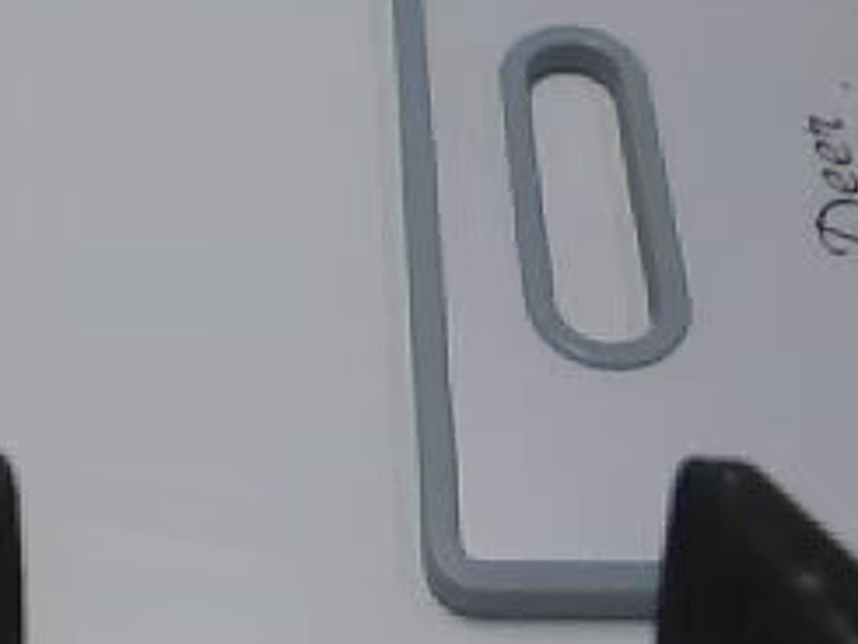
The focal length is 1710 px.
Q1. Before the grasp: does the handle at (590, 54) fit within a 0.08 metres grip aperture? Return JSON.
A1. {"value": true}

